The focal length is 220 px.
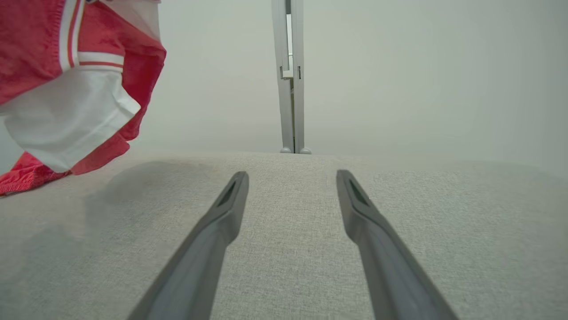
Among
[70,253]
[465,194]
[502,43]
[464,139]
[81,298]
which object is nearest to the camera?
[81,298]

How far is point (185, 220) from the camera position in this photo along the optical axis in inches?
10.87

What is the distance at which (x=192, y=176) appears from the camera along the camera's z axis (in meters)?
0.373

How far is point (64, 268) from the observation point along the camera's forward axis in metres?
0.227

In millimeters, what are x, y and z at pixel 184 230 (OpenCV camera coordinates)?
(-120, 85, 263)

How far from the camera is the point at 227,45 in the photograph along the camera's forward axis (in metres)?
0.641

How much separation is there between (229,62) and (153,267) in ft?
1.968

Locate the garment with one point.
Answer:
(66, 89)

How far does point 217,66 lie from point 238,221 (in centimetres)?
69.3

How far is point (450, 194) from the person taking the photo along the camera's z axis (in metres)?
0.299

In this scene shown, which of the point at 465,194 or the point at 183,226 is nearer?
the point at 183,226

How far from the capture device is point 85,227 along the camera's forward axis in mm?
279

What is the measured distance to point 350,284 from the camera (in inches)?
7.70

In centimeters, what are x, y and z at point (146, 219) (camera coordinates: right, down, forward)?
(-18.0, 7.9, 28.3)

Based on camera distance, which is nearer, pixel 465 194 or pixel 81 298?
pixel 81 298

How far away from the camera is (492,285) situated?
18.6 centimetres

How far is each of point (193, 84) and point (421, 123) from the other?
2.356ft

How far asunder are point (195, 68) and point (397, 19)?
0.586 metres

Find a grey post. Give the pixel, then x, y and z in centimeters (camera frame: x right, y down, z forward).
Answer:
(299, 98), at (4.9, -18.8, 67.5)
